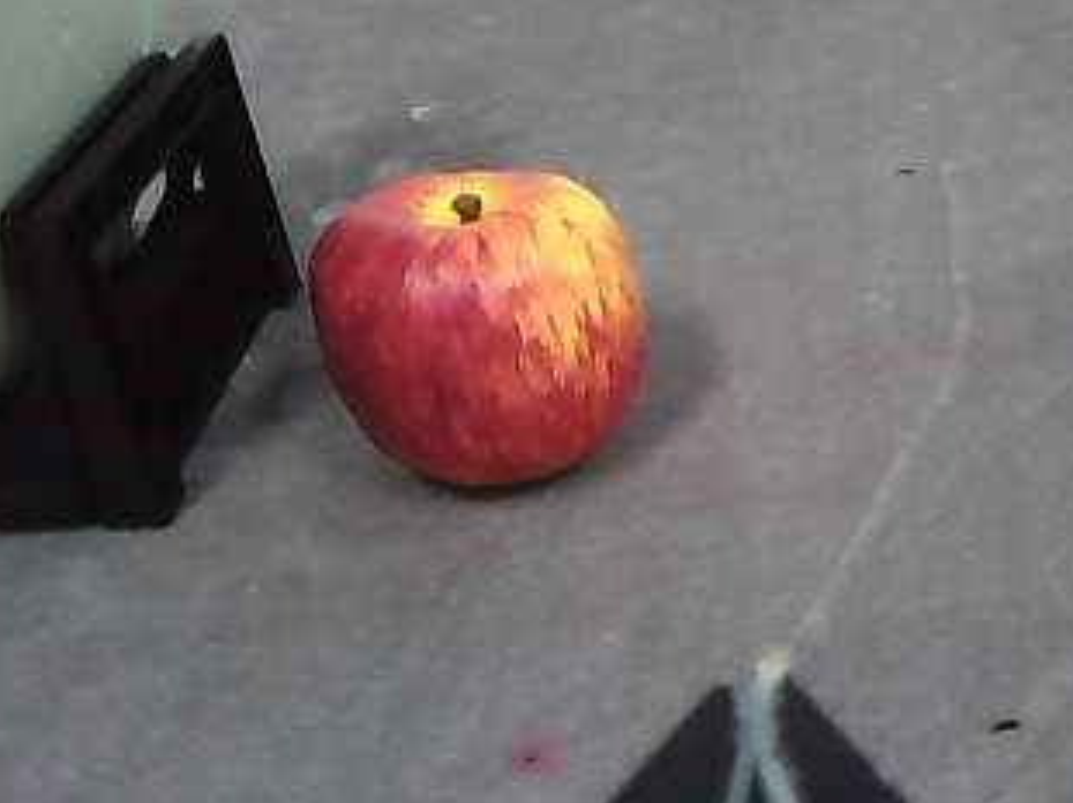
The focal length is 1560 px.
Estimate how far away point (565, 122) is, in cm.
54.9
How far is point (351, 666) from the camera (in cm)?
32.4
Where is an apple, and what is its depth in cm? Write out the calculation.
Location: (475, 295)
Endpoints: (319, 342), (646, 312)
Span in the image = sqrt((646 - 319)**2 + (342 - 312)**2) = 328 px
True span ~ 7.3 cm
Distance from the camera = focal length * true span / span in the image = 1560 * 7.3 / 328 = 34.7 cm
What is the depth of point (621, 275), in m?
0.35
